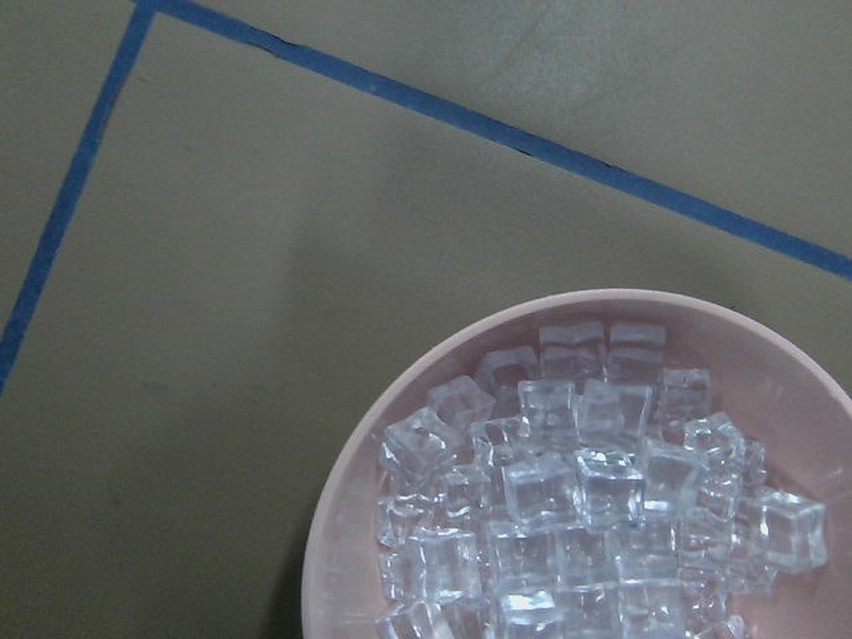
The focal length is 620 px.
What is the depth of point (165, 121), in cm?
29.2
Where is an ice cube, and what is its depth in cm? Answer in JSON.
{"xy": [607, 495], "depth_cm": 23.8}
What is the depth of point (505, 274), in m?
0.298
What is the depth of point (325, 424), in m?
0.296
